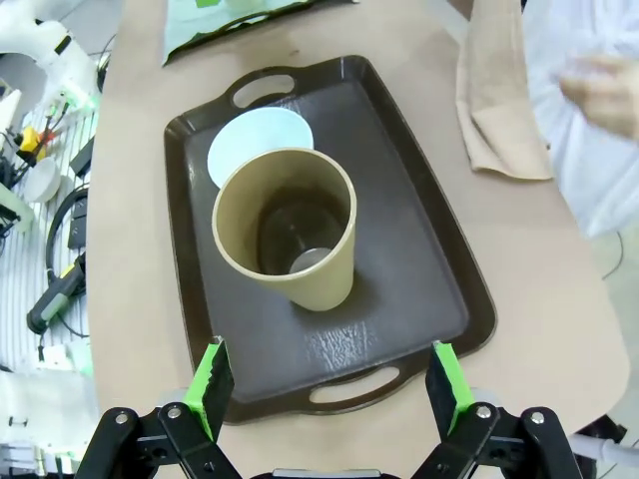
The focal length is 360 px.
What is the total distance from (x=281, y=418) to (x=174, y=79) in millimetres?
526

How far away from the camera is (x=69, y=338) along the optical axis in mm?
544

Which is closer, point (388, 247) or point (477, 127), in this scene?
point (388, 247)

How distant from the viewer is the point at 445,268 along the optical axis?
1.131 ft

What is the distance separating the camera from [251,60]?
0.500m

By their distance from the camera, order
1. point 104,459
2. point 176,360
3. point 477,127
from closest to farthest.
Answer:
point 104,459 < point 176,360 < point 477,127

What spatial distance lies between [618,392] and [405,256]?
28.8cm

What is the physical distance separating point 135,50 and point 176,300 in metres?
0.542

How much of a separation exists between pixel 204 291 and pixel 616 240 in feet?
5.261

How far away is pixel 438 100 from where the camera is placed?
0.422m

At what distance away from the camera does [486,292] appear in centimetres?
30.4

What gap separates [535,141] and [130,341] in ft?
1.786

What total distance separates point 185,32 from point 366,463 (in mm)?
698

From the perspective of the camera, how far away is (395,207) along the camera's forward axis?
0.375 metres

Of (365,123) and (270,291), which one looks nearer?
(270,291)

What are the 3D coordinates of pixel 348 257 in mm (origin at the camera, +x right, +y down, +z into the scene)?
(19, 5, 239)

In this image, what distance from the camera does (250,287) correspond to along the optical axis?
0.369 m

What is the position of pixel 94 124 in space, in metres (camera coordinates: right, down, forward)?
(-0.555, -0.309, 0.730)

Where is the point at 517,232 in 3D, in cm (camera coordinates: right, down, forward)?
(21.1, -1.9, 34.9)

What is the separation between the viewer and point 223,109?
45.1cm

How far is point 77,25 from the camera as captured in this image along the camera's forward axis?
2.518 m

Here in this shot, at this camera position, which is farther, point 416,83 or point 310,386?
point 416,83

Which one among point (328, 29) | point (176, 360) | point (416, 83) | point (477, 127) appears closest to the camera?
point (176, 360)
